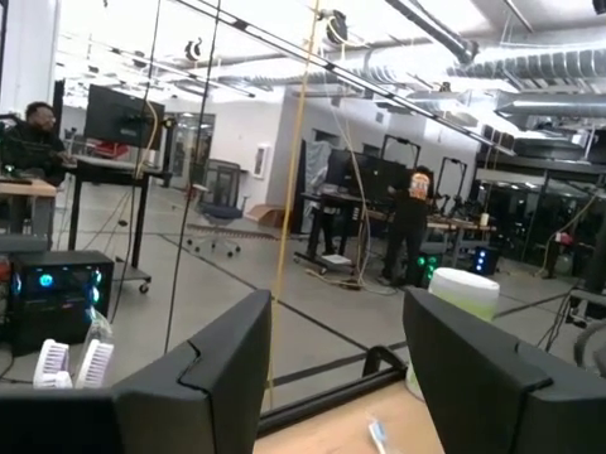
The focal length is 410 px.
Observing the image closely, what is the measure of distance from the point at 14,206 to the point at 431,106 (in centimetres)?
492.3

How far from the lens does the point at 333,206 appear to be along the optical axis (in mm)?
4880

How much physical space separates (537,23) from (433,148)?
216.6 cm

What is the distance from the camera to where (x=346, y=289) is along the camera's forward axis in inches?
171.06

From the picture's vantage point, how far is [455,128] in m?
5.533

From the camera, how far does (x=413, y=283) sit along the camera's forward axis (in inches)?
188.71

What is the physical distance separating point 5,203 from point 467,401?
284.0 centimetres

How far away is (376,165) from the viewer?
186.98 inches

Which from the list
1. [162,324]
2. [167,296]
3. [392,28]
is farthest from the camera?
[392,28]

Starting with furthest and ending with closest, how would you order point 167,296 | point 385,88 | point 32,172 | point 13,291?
point 385,88, point 167,296, point 32,172, point 13,291

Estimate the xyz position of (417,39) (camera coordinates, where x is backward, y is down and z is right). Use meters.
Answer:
(-4.754, -2.172, 1.323)

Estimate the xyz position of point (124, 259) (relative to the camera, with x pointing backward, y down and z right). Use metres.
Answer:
(-3.353, 0.267, -1.479)

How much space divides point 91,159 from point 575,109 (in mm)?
4881

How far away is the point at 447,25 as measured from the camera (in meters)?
3.983

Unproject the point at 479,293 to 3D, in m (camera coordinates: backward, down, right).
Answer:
(-0.633, 0.103, 0.272)

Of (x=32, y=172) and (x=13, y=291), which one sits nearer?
(x=13, y=291)

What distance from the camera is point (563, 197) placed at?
525.1cm

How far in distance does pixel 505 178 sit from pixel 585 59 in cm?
206.5

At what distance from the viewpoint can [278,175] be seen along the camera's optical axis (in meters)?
6.096

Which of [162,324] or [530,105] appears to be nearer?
[162,324]

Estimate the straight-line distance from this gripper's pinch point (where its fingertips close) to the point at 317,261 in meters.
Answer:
4.729

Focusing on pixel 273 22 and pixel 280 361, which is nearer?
pixel 280 361

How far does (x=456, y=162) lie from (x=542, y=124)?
1.118 meters

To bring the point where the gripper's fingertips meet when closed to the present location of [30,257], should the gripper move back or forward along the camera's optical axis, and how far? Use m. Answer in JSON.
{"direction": "forward", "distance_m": 2.009}

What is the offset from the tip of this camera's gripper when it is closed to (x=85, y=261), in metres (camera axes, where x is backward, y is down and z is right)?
(-2.107, 0.171, -1.205)

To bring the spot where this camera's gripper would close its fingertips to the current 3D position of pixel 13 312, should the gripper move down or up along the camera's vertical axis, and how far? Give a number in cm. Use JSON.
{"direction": "down", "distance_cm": 41.5}

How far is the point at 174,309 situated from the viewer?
296.9 centimetres
